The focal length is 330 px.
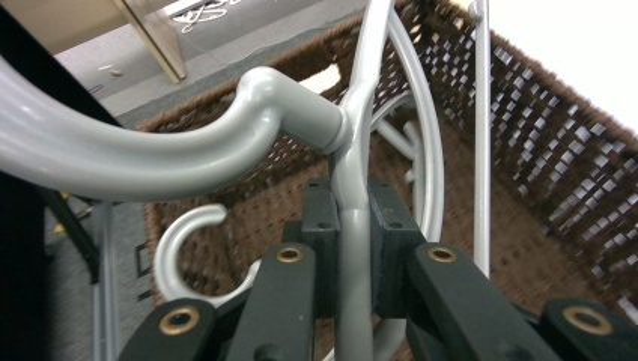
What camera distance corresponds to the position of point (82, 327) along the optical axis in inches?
42.89

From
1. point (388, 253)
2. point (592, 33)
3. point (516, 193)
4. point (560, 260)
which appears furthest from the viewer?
point (592, 33)

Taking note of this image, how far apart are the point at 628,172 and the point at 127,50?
2.302m

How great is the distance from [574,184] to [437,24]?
6.15 inches

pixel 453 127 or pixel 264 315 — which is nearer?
pixel 264 315

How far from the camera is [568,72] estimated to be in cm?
33.5

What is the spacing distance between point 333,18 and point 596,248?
1682 millimetres

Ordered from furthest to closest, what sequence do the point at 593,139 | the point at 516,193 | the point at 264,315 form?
the point at 516,193 > the point at 593,139 > the point at 264,315

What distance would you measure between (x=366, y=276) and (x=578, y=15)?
1.512ft

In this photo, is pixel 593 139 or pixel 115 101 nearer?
pixel 593 139

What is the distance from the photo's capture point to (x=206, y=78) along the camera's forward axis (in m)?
1.614

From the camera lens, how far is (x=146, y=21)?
1.448 metres

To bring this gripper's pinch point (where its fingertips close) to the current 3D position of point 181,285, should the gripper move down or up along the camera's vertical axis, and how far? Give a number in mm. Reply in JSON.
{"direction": "down", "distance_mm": 54}

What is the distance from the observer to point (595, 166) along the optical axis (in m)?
0.188

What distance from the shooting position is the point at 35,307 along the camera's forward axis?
1136mm

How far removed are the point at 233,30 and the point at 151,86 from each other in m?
0.538

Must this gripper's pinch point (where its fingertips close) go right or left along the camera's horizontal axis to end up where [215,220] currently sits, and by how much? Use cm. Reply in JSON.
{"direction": "left", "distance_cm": 7.3}

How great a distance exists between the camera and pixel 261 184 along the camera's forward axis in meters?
0.341

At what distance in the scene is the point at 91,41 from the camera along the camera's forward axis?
2.068 m

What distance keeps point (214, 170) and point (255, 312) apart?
29 millimetres

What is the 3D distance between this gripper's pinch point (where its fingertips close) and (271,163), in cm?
23.4

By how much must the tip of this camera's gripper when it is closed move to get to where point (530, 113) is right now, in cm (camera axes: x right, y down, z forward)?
(13.2, -5.1, 10.5)

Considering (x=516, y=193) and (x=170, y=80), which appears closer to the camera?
(x=516, y=193)

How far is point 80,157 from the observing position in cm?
5.5

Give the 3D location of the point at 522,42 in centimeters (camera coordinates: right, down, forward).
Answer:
(23.6, -15.8, 37.0)

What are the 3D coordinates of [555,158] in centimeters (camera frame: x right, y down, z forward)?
(15.8, -1.4, 21.4)

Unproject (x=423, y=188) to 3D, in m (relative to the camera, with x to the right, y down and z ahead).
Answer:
(0.091, 0.007, 0.279)
